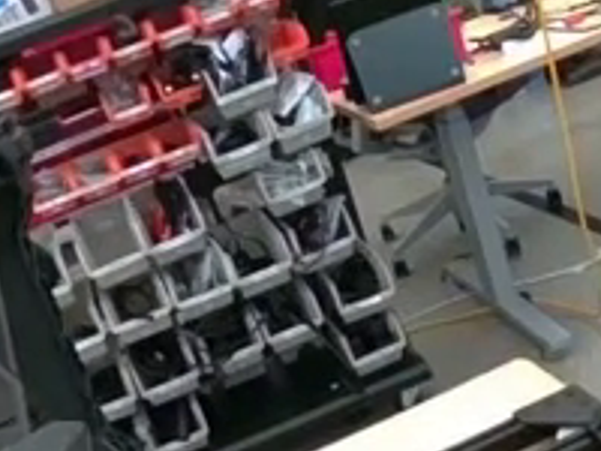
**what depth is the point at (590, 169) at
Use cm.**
I'd say 370.0 cm.

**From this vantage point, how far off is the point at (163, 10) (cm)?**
220.2 cm from the camera.

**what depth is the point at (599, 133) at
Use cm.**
It's about 404.3 cm away.

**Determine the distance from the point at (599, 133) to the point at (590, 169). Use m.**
My estimate is 0.403 m.

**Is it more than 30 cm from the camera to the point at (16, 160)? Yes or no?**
Yes.

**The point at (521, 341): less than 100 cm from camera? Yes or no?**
No.

